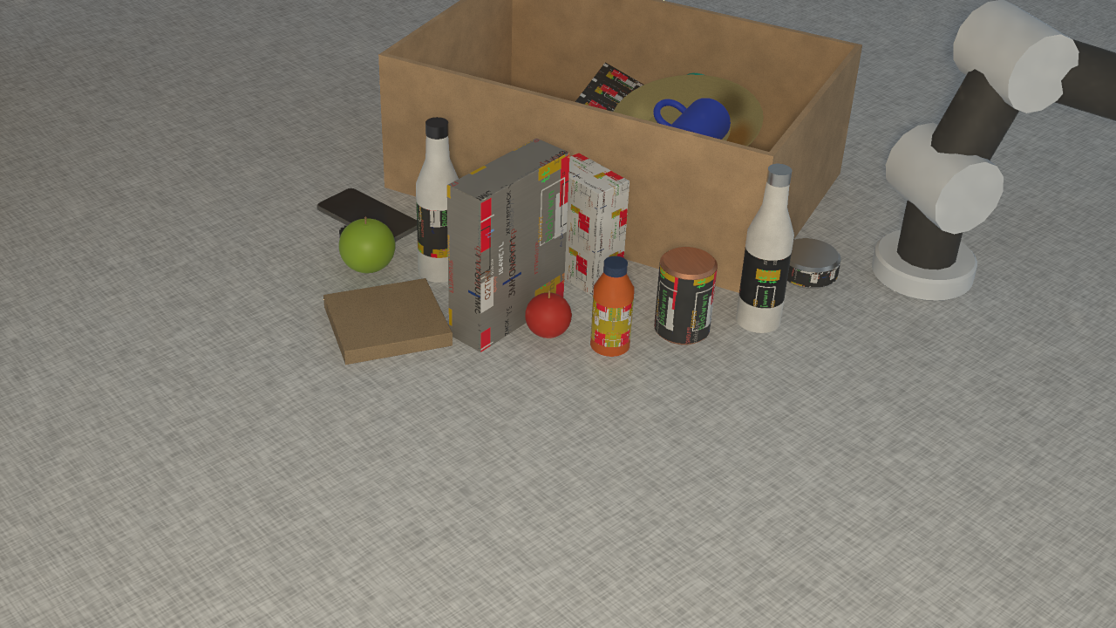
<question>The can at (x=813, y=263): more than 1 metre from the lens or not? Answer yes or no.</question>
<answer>Yes</answer>
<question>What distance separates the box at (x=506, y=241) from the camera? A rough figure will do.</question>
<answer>Maybe 1.7 metres.</answer>
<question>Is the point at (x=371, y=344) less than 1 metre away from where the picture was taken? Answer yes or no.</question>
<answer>No</answer>
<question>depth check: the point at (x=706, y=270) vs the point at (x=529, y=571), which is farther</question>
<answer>Looks like the point at (x=706, y=270).</answer>
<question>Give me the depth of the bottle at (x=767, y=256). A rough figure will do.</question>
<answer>About 1.8 metres.</answer>
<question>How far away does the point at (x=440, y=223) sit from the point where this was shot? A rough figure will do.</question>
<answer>It's roughly 1.8 metres from the lens.</answer>
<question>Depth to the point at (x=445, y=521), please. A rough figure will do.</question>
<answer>I'd say 1.5 metres.</answer>
